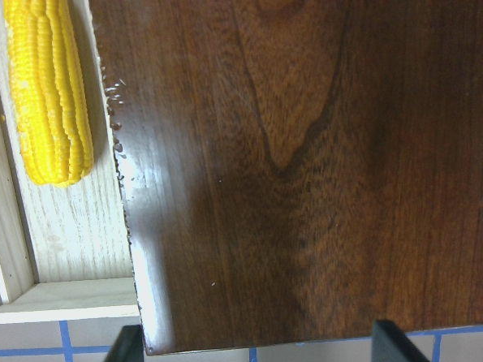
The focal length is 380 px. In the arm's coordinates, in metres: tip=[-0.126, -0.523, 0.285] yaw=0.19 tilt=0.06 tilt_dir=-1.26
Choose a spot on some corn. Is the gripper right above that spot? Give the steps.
Corn: at (45, 76)
Going straight down, the gripper lands at: (245, 268)
Error right in the picture ≈ -0.137 m
Error up in the picture ≈ 0.125 m
Picture right, in the arm's axes = (cos(yaw), sin(yaw)) = (cos(0.19), sin(0.19)) = (0.982, 0.189)
Picture up, in the arm's axes = (-sin(yaw), cos(yaw)) = (-0.189, 0.982)
Move = error right × picture right + error up × picture up = -0.137 × (0.982, 0.189) + 0.125 × (-0.189, 0.982) = (-0.158, 0.097) m
Target = tip + move = (-0.126, -0.523) + (-0.158, 0.097) = (-0.284, -0.426) m
Length of the move = √((-0.158)² + 0.097²) = 0.185 m
Lined up (within 0.02 m)? 0.185 ≥ 0.02, so no
